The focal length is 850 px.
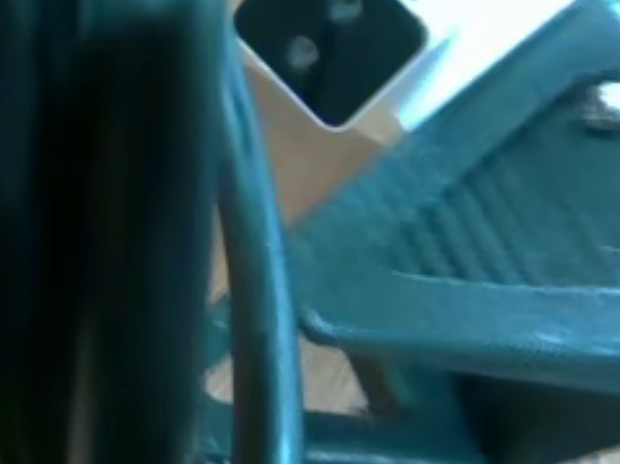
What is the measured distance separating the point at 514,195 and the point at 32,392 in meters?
0.087

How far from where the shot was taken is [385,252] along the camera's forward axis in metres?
0.124

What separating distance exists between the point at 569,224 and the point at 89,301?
0.089m

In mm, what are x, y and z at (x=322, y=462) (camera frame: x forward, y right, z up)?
(168, 1, -44)

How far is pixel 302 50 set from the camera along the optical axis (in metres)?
0.211

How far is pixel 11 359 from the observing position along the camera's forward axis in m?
0.064

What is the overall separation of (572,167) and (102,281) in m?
0.094

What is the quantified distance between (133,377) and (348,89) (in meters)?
0.155

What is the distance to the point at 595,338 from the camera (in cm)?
12.3

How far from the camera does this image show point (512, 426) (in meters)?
0.181

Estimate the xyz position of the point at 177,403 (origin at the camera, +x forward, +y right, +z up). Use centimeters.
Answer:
(6.5, -1.0, -1.3)

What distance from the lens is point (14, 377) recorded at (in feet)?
0.213

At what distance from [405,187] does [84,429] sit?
2.99 inches

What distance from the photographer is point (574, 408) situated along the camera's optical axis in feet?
0.559

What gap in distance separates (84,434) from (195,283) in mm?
15

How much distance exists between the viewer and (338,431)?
174 mm

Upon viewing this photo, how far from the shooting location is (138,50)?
5.8 cm

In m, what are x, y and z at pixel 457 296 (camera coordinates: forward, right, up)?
(0.124, 0.019, -0.009)
